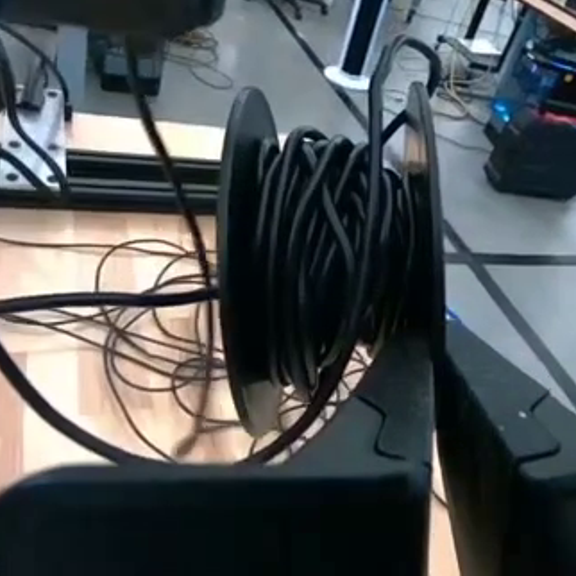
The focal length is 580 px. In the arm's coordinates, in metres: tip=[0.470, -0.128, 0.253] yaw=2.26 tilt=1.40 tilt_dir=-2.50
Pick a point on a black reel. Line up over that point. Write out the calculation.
Black reel: at (324, 272)
Where the gripper would land: (431, 346)
Gap right in the image ≈ -0.022 m
Gap up in the image ≈ 0.009 m
Image right, in the arm's axes = (cos(yaw), sin(yaw)) = (cos(2.26), sin(2.26)) = (-0.636, 0.772)
Image up, in the arm's axes = (-sin(yaw), cos(yaw)) = (-0.772, -0.636)
Move = gap right * image right + gap up * image up = -0.022 * (-0.636, 0.772) + 0.009 * (-0.772, -0.636) = (0.007, -0.023) m
Target = tip + move = (0.470, -0.128) + (0.007, -0.023) = (0.477, -0.151) m
Length of the move = sqrt(0.007^2 + (-0.023)^2) = 0.024 m
Already lined up (within 0.02 m)? 0.024 >= 0.02, so no
